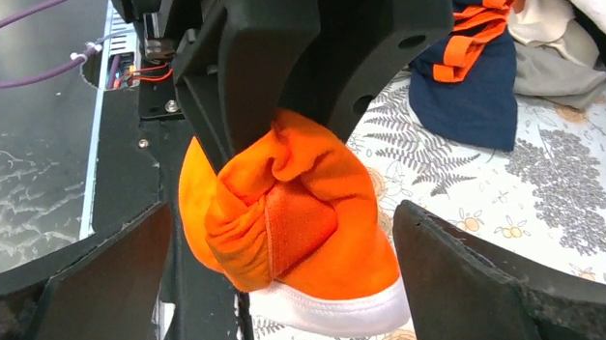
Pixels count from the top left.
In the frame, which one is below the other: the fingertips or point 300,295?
point 300,295

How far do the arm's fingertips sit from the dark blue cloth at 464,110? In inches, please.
12.7 inches

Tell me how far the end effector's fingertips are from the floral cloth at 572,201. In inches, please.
13.4 inches

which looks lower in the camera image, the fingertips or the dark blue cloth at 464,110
the fingertips

